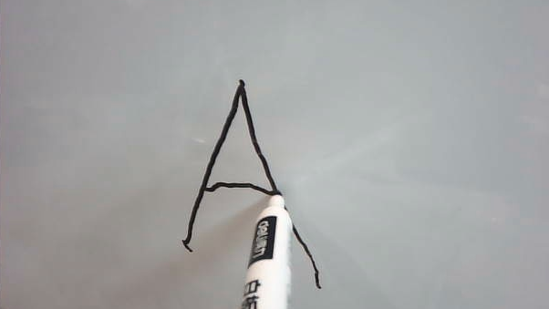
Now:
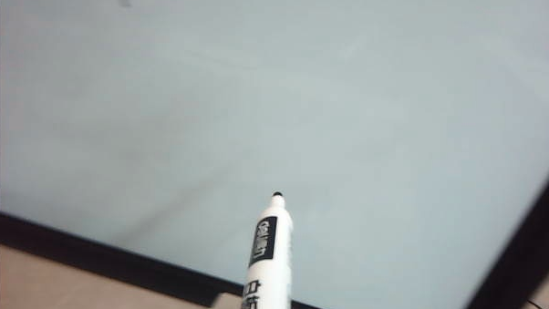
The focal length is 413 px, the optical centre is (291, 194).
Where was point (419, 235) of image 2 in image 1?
out of view
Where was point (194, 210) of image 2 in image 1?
out of view
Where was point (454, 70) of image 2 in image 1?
out of view
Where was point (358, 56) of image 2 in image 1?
out of view
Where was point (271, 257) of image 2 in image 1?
moved
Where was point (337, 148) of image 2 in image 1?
out of view
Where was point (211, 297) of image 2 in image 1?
out of view
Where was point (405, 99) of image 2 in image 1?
out of view
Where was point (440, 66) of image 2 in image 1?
out of view
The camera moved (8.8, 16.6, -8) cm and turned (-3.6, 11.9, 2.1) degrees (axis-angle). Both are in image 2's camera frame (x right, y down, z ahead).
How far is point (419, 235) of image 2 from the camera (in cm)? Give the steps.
Match in image 1: out of view, so can't triangulate
Estimated depth ~ 33.1 cm
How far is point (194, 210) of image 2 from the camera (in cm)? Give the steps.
Match in image 1: out of view, so can't triangulate
Estimated depth ~ 35.8 cm
